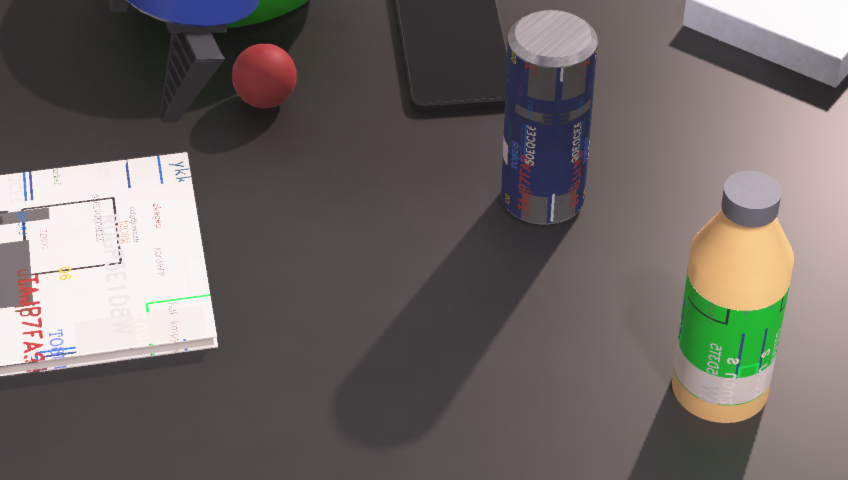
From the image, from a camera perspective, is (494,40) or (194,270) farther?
(494,40)

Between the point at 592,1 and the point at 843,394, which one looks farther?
the point at 592,1

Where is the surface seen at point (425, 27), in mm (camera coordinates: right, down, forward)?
(1, -148, 1345)

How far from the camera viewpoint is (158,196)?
121.8cm

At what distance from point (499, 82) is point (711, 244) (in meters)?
0.31

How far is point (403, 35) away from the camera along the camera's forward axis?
4.393ft

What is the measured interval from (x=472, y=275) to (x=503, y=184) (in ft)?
0.22

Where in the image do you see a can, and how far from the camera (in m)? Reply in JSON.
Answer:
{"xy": [547, 116], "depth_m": 1.147}

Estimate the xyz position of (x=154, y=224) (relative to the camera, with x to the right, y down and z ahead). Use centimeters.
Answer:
(-16.7, -1.0, 119.9)

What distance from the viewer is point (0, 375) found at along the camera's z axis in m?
1.12

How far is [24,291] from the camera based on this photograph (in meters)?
1.16

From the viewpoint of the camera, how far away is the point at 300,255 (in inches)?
46.99

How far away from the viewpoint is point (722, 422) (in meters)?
1.10

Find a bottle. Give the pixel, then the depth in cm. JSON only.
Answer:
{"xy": [734, 303], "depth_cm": 103.0}

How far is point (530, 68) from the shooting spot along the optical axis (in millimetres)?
1127

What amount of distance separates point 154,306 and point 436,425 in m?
0.19

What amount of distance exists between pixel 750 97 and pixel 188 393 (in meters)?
0.45

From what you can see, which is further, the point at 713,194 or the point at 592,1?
the point at 592,1

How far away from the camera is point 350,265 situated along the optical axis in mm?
1187
